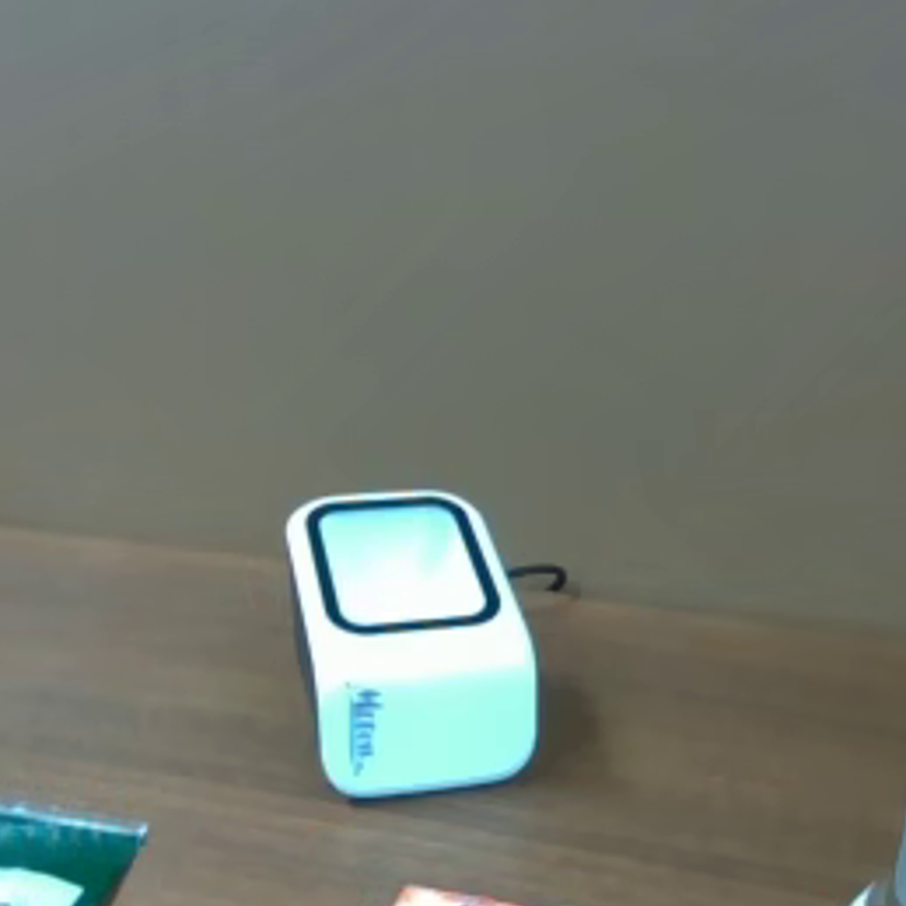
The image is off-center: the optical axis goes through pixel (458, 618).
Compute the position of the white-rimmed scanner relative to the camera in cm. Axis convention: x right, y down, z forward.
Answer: (-1.6, 1.6, 44.3)
